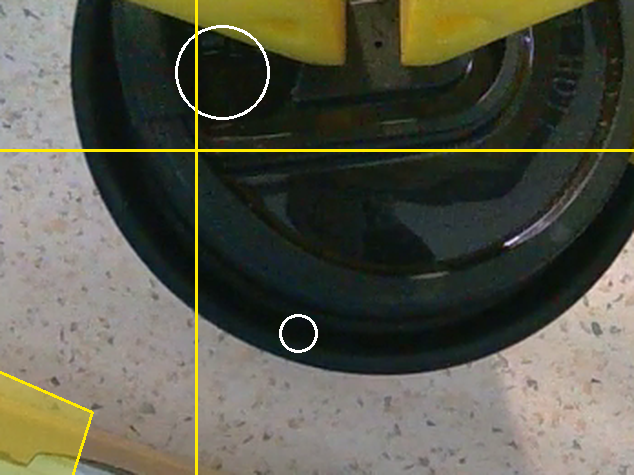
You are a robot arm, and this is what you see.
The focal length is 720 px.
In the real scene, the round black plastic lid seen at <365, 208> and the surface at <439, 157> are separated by 1.2 cm, point to point.
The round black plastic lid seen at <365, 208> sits 9.3 cm from the camera.
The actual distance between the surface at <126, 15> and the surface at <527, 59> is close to 5.2 cm.
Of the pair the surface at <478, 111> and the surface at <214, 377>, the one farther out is the surface at <214, 377>.
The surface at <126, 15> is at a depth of 9.4 cm.
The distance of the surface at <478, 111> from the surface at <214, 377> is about 14.1 cm.
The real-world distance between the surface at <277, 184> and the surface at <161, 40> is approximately 2.3 cm.
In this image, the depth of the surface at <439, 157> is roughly 9.3 cm.
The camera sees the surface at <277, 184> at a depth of 9.2 cm.
